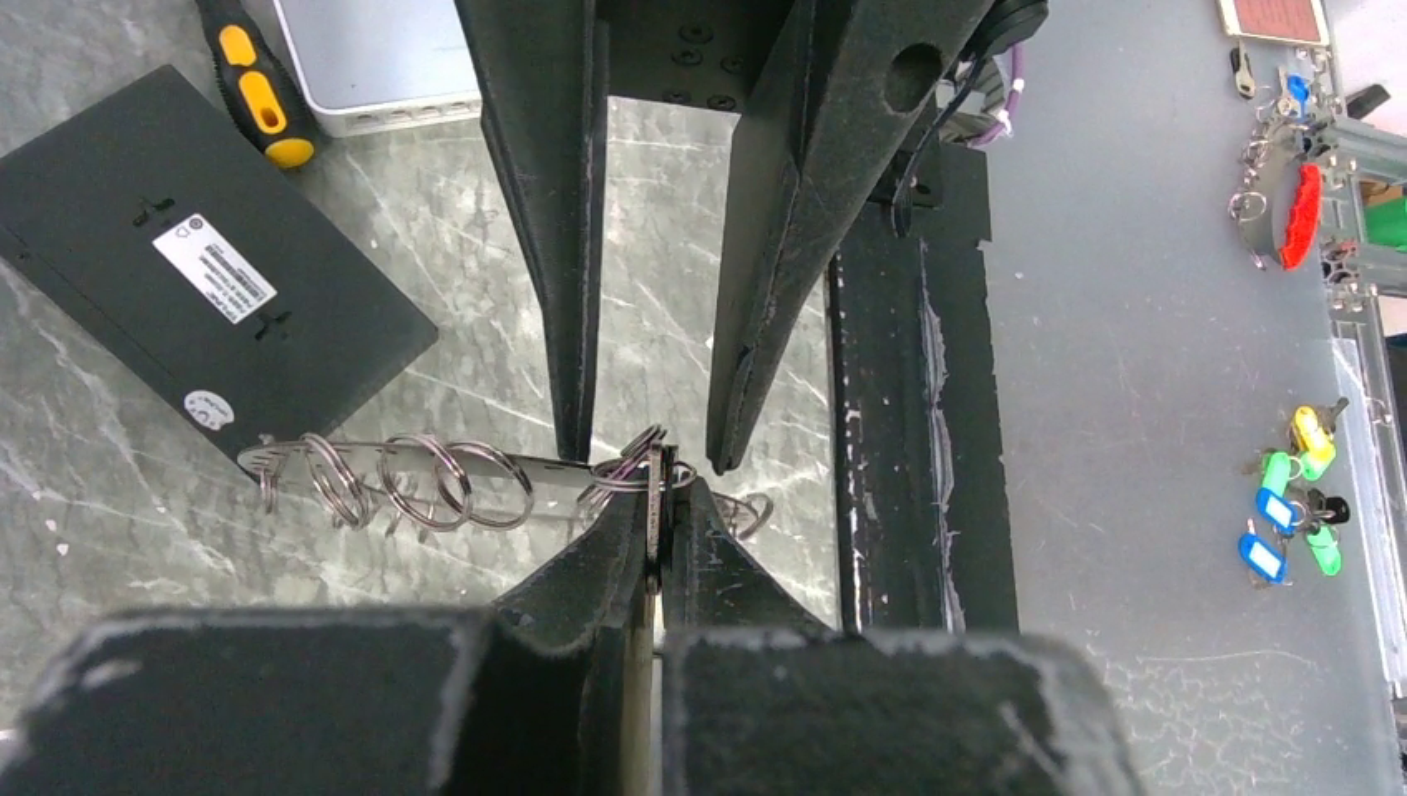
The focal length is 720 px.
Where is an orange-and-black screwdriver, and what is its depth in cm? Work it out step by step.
Location: (261, 95)
Edge pixels: (223, 95), (281, 66)
Apparent span = √((281 − 223)² + (95 − 66)²) = 65 px
True span ≈ 2.8 cm
Distance from the camera = focal length × true span ÷ apparent span = 720 × 2.8 ÷ 65 = 31.0 cm
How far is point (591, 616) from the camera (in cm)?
7.8
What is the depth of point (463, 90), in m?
0.353
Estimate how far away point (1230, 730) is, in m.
0.507
